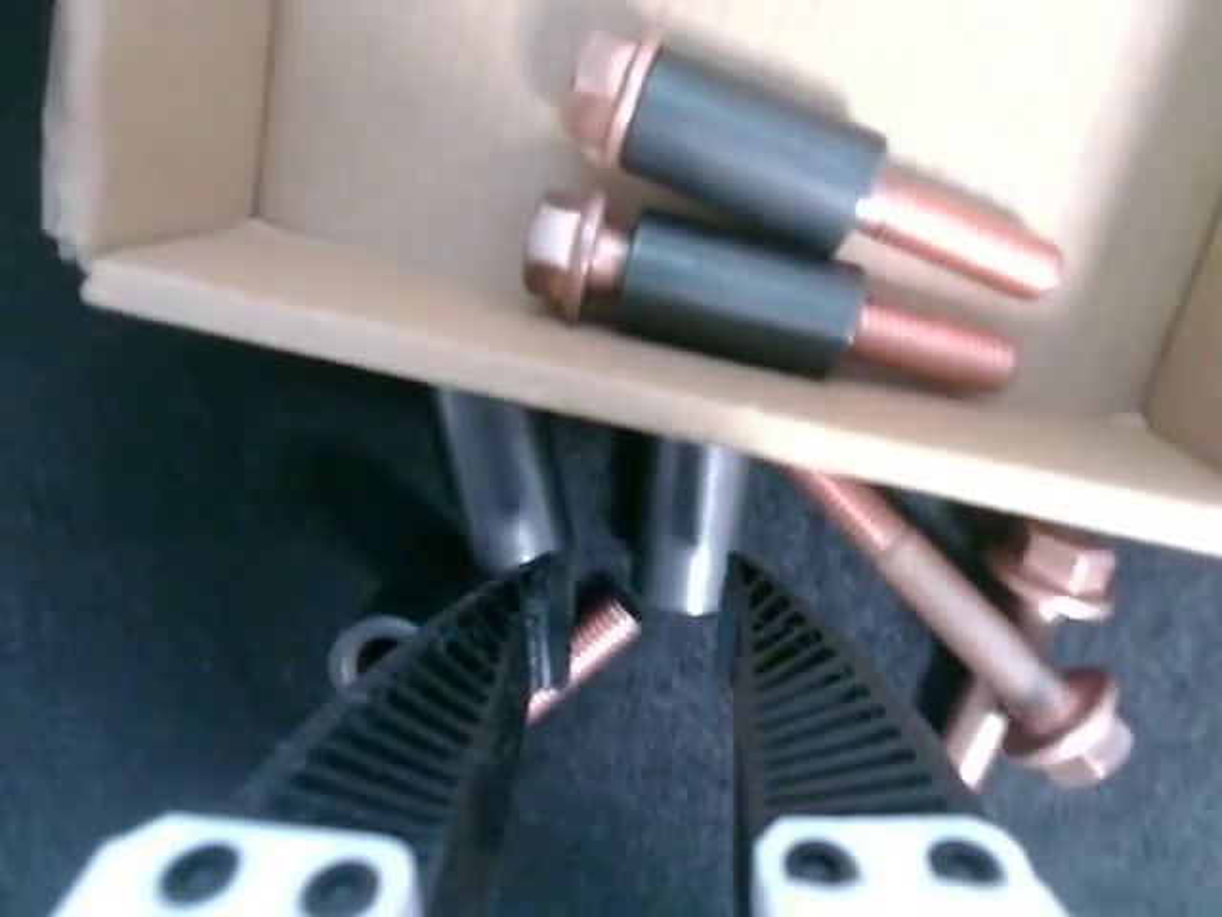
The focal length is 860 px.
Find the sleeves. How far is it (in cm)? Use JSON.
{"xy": [688, 505], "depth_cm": 14.2}
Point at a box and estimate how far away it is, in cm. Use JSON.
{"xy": [384, 316], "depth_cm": 11.3}
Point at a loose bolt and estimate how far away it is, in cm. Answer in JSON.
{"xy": [594, 640], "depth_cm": 15.6}
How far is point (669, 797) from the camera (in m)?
0.18
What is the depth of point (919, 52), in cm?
13.3
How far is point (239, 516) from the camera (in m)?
0.17
